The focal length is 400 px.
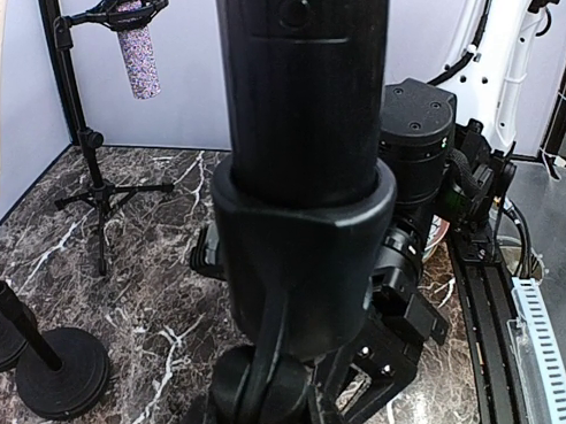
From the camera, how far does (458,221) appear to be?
288 millimetres

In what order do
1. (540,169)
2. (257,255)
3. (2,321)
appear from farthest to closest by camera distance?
(540,169)
(2,321)
(257,255)

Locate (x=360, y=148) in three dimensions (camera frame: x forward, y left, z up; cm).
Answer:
(7.5, -1.5, 1.2)

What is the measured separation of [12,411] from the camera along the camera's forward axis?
316 millimetres

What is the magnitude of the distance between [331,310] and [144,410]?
0.342m

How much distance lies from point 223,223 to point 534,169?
2.631 ft

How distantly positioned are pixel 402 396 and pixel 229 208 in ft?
1.195

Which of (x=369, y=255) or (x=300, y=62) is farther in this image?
(x=369, y=255)

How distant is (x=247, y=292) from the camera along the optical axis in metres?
0.091

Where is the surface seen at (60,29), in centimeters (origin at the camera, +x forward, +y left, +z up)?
(36.2, 24.8, 20.7)

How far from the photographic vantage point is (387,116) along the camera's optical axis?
21.7 cm

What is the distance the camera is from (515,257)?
0.509 metres

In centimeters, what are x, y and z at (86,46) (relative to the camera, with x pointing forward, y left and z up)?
(68.2, 39.4, 33.6)

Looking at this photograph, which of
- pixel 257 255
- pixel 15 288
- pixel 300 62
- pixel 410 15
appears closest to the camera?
pixel 300 62

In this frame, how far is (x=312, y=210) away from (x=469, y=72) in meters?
0.274

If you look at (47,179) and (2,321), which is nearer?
(2,321)

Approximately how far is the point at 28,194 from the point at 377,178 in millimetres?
709

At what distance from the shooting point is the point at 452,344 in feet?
1.339

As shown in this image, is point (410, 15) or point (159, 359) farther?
point (410, 15)

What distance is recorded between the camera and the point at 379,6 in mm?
62

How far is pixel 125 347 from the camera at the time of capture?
1.307 feet

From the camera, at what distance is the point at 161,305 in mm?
447

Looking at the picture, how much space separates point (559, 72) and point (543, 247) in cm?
35.2
